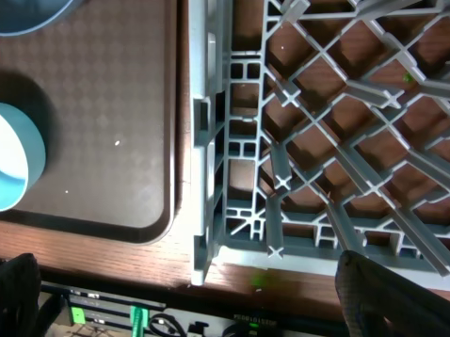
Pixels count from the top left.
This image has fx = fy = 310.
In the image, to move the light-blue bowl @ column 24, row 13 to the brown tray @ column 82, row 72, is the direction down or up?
Down.
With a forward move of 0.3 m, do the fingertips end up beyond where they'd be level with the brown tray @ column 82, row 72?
Yes.
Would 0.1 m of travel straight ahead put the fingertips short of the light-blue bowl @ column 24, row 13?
Yes.
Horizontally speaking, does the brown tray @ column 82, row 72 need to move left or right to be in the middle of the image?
Right.
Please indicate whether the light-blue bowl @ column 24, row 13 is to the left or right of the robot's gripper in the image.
Left.
